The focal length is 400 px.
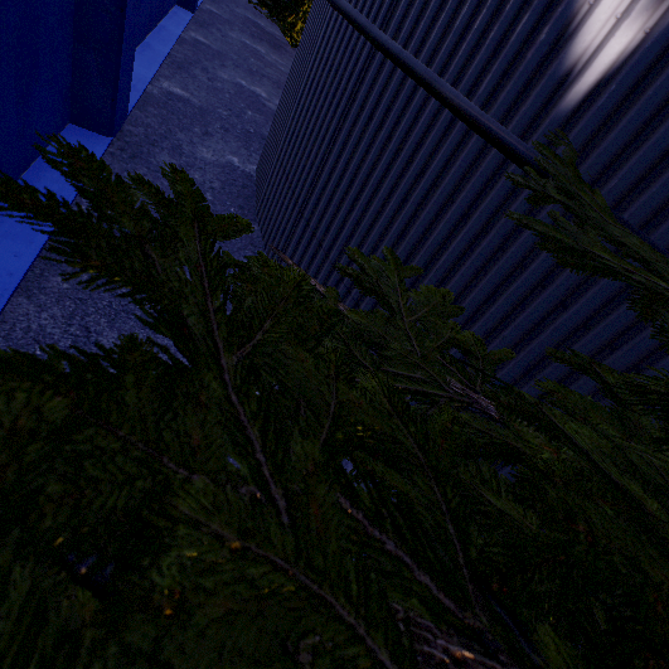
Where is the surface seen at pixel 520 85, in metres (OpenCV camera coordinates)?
(1.20, -1.60, 2.55)

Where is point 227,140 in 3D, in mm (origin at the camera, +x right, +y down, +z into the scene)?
(-1948, -3572, 7561)

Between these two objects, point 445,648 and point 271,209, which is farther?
point 271,209

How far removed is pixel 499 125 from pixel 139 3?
5.38m

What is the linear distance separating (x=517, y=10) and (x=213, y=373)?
3.15 m

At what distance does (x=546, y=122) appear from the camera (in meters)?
2.47

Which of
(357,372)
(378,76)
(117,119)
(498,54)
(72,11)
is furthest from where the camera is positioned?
(117,119)

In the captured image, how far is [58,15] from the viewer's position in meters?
4.40

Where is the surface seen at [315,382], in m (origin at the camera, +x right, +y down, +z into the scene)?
(-0.03, 0.09, 0.77)

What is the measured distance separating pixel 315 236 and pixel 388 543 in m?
4.16

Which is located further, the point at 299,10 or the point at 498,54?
the point at 299,10

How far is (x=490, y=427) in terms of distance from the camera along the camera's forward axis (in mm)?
1714

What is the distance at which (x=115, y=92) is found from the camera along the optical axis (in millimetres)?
5403

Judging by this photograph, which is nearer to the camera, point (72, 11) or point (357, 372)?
point (357, 372)

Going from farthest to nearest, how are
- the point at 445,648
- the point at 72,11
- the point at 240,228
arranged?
the point at 72,11 → the point at 240,228 → the point at 445,648

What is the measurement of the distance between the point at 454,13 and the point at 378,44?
803 millimetres

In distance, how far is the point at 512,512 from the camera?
137cm

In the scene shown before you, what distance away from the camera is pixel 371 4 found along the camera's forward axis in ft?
12.4

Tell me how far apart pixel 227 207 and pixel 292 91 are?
1811mm

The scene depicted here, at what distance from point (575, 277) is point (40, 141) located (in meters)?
5.65

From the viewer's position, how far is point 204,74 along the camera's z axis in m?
9.47

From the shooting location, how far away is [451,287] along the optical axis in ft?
10.2

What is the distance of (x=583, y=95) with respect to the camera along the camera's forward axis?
2.30 metres
